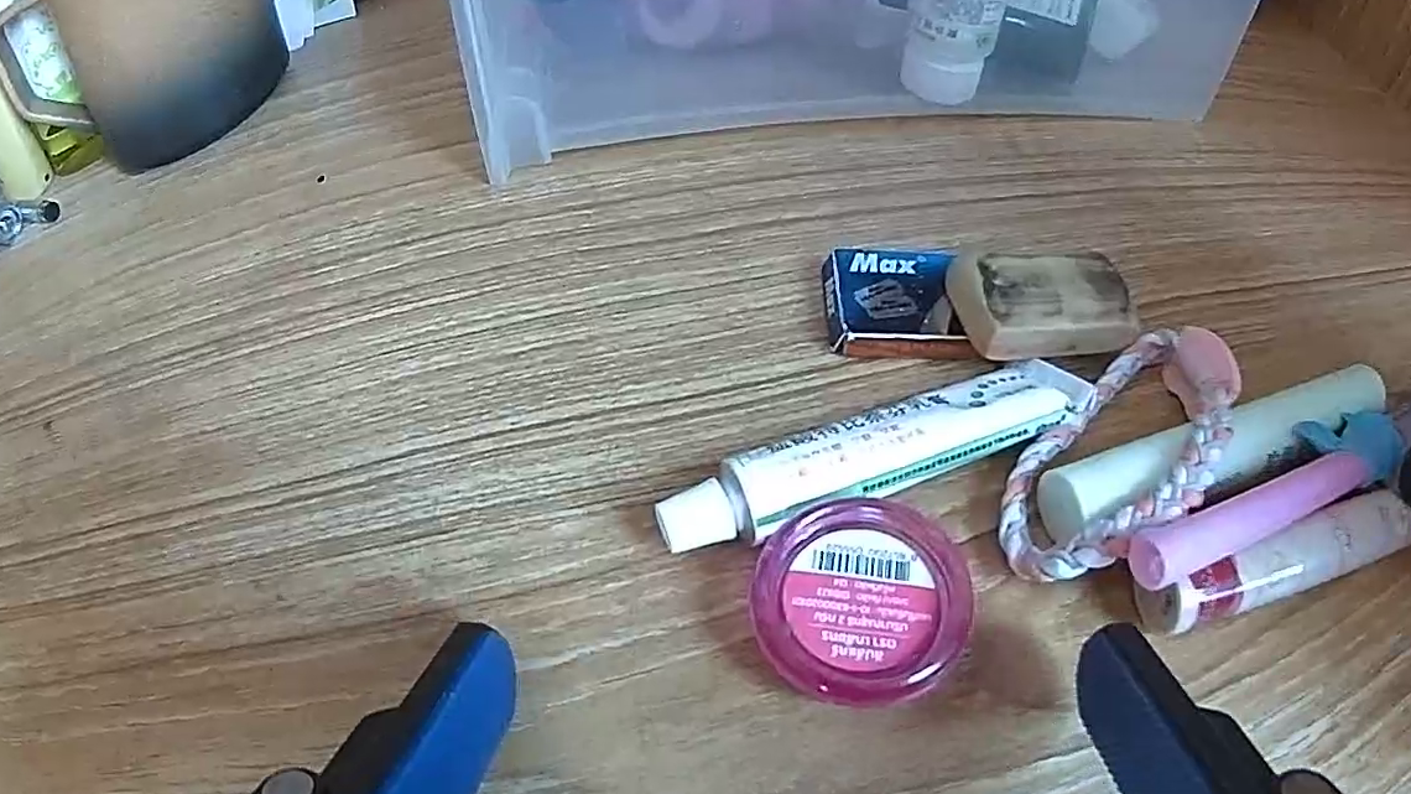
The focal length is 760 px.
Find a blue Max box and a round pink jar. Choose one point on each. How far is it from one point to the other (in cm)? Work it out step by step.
Blue Max box: pixel (879, 279), depth ≈ 16.6 cm
Round pink jar: pixel (860, 601), depth ≈ 11.7 cm
Difference in the image plane ≈ 6.0 cm
Depth difference = 16.6 − 11.7 = 4.9 cm
Total distance = √(difference in the image plane² + depth difference²) = √(6.0² + 4.9²) = 7.7 cm
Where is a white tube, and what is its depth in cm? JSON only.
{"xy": [895, 456], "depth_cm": 13.2}
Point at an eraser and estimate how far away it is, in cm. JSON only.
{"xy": [1044, 301], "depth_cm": 15.1}
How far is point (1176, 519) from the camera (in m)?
0.123
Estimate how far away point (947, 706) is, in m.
0.119
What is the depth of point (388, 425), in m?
0.144
